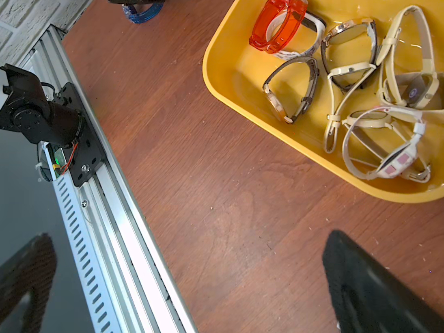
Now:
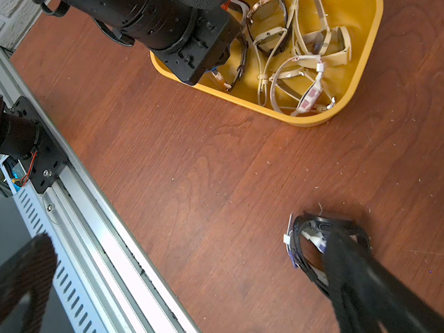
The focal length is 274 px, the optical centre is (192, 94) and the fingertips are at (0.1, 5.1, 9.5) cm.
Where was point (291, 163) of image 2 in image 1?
[356, 228]
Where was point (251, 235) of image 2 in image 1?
[295, 299]
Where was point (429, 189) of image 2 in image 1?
out of view
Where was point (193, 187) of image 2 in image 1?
[233, 223]
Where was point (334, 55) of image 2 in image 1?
[441, 112]
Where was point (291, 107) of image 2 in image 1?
[369, 164]
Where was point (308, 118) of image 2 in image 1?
[397, 196]
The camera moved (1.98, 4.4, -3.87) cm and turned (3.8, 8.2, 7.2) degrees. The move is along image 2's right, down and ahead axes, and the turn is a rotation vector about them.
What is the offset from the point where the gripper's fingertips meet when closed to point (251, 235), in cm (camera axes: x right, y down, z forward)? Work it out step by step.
In image 1: (295, 299)
Lens distortion: small
Without the rotation = (295, 299) rotated by (-3.8, -8.2, -7.2) degrees = (282, 305)
Disparity in y = 305 - 235 = 70 px
Pixels from centre = 305 - 94 = 211 px
Depth = (focal length × move down - pixels from centre × move ahead) / disparity = (274 × 4.4 - 211 × (-3.87)) / 70 = (1205.6 - (-816.57)) / 70 = 2022.17 / 70 = 28.9 cm
Right of the camera ≈ 6.2 cm
Down from the camera ≈ 14.0 cm
From the fingertips = (right, down, depth) - fingertips = (6.2, 14.0, 28.9) - (0.1, 5.1, 9.5) = (6.1, 8.9, 19.4) cm
Is that point where the fingertips would close? no
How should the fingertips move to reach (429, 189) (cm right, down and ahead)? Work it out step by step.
In image 1: out of view, so can't triangulate
Depth ≈ 24.9 cm
Right of the camera ≈ 21.7 cm
Down from the camera ≈ 8.1 cm
From the fingertips = (right, down, depth) - fingertips = (21.7, 8.1, 24.9) - (0.1, 5.1, 9.5) = (21.6, 3.0, 15.4) cm
Is that point where the fingertips would close? no
